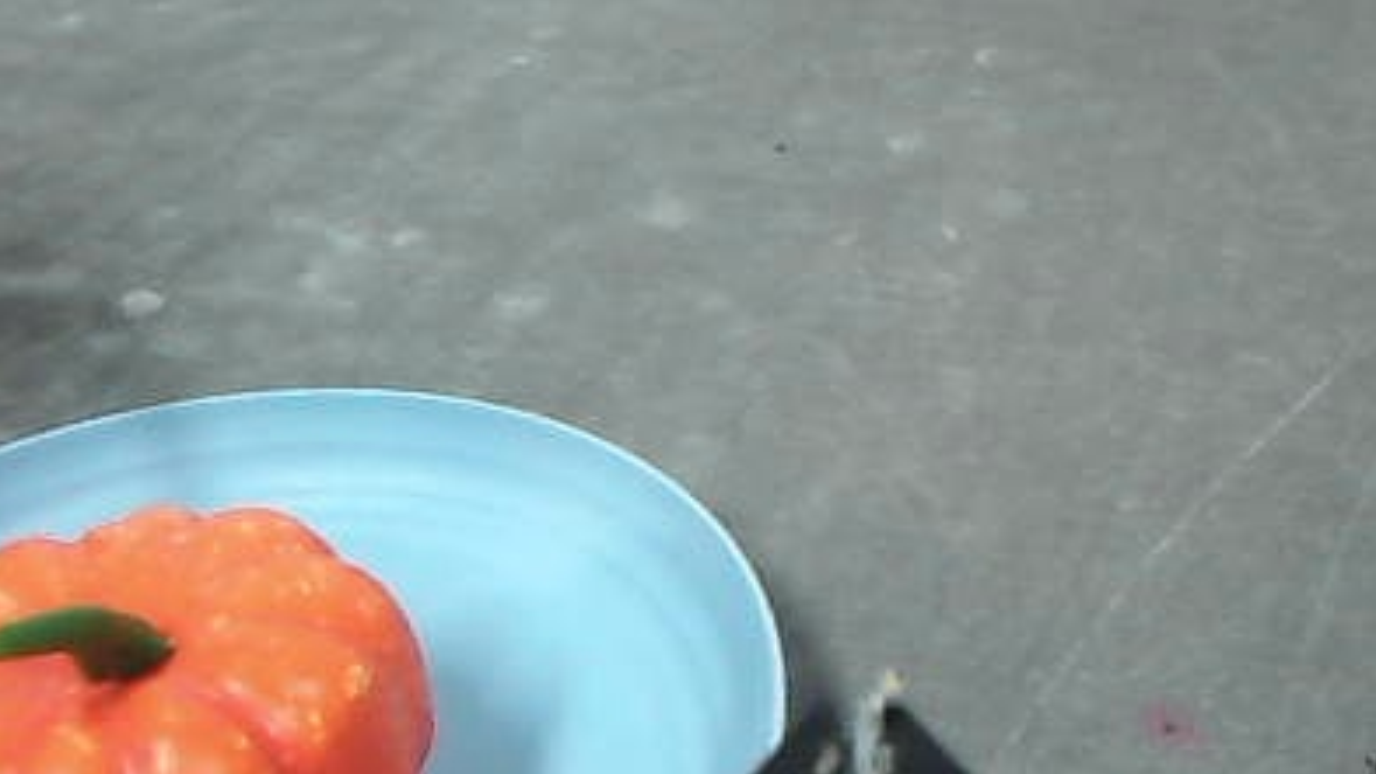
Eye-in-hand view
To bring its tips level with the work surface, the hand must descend 115mm.
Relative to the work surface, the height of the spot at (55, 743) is 54mm.
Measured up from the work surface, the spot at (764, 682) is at 20mm.
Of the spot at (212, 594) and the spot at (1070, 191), the spot at (212, 594) is higher.
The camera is 213mm above the work surface.
